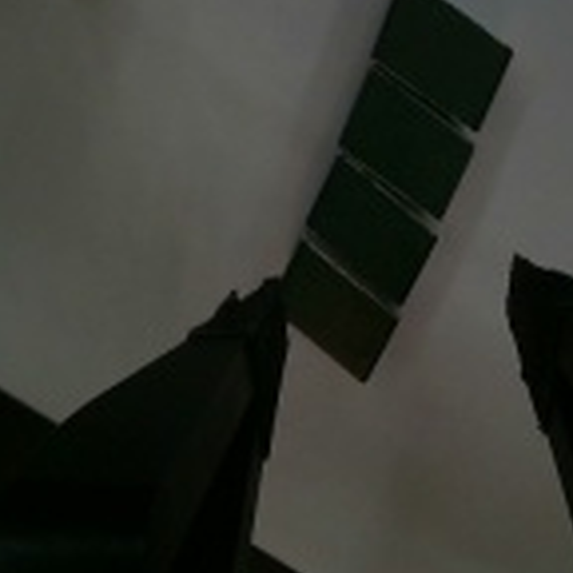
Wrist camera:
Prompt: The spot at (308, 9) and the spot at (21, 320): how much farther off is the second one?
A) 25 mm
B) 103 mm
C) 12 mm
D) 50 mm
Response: D

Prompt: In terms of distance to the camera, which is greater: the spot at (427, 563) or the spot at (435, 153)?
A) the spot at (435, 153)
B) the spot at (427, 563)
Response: B

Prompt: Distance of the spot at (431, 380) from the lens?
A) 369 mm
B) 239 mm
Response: B

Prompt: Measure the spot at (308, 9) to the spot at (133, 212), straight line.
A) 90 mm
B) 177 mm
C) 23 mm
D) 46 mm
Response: A

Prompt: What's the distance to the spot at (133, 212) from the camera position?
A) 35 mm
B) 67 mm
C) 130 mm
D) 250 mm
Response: D

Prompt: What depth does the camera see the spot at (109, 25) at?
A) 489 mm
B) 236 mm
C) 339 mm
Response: B

